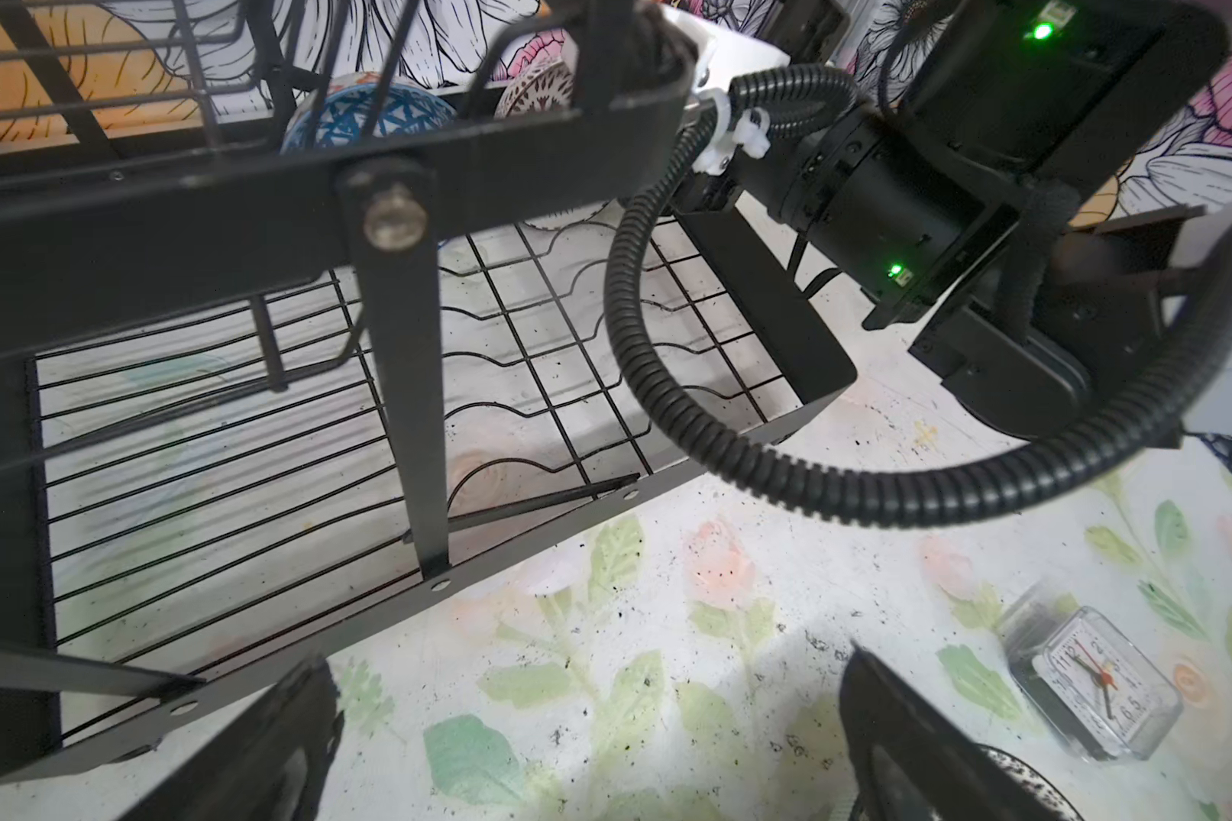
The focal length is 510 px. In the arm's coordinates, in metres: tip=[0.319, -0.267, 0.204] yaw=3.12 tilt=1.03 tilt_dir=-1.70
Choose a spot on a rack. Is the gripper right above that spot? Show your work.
Rack: at (114, 237)
Where the gripper would land: (518, 720)
Gap right in the picture: about -0.064 m
Gap up in the picture: about 0.039 m
Picture right, in the arm's axes = (cos(yaw), sin(yaw)) = (cos(3.12), sin(3.12)) = (-1.000, 0.022)
Picture up, in the arm's axes = (-sin(yaw), cos(yaw)) = (-0.022, -1.000)
Move = gap right * picture right + gap up * picture up = -0.064 * (-1.000, 0.022) + 0.039 * (-0.022, -1.000) = (0.063, -0.040) m
Target = tip + move = (0.319, -0.267) + (0.063, -0.040) = (0.382, -0.307) m
Distance to move = sqrt(0.063^2 + (-0.040)^2) = 0.075 m
Lined up (within 0.02 m)? 0.075 >= 0.02, so no
